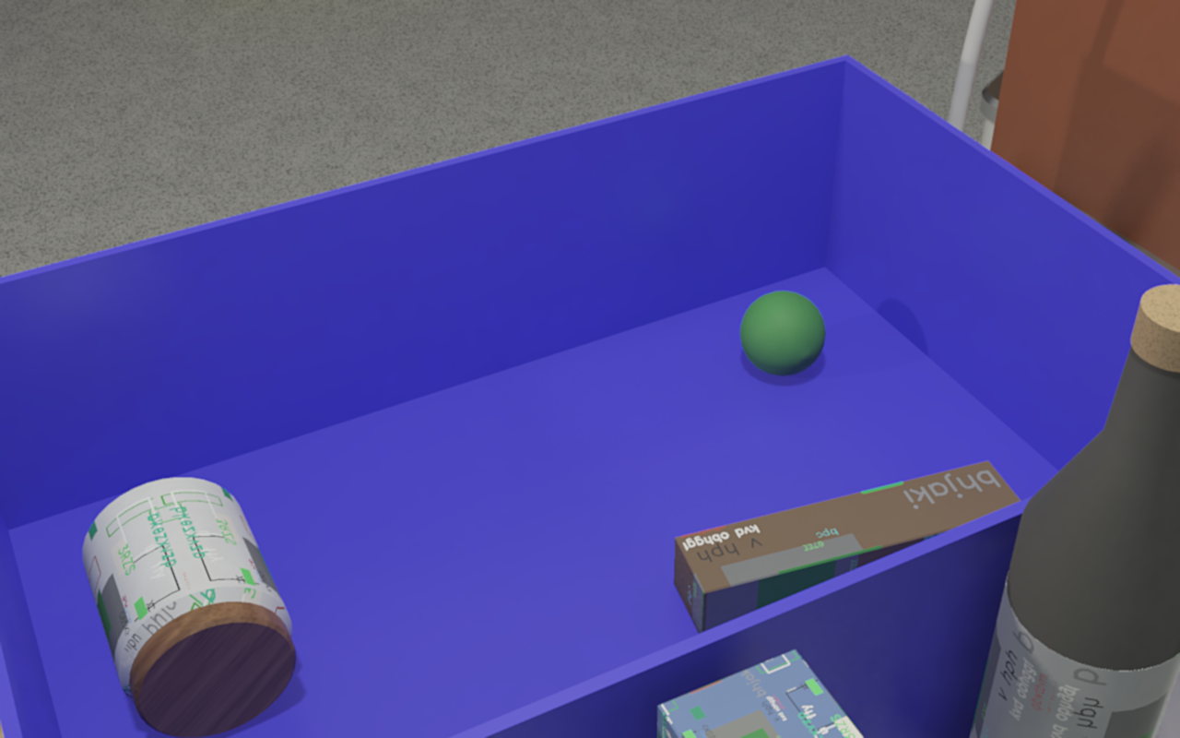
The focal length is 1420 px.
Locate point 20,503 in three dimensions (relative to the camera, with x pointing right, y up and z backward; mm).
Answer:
(-340, -80, -847)

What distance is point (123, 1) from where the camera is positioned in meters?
3.002

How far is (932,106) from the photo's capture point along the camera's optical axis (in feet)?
8.424

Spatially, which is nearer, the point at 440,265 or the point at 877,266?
the point at 440,265

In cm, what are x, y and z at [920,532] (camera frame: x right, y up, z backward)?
(18.2, -9.0, -78.3)

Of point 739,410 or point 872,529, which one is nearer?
point 872,529

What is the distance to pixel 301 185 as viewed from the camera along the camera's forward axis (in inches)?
94.22

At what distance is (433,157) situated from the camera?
2460 millimetres

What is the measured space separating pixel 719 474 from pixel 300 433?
0.270 metres

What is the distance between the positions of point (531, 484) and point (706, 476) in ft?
0.356

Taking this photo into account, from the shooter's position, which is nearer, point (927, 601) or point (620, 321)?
point (927, 601)

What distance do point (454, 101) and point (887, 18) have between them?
90.8 centimetres

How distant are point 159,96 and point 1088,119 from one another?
200.0cm

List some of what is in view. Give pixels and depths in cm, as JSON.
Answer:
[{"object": "ball", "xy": [783, 333], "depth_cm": 91.8}]

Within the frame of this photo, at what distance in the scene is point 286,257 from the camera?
83.7 cm

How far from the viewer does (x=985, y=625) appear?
0.652m

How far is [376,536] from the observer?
844 millimetres

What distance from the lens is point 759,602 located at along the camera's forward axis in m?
0.771
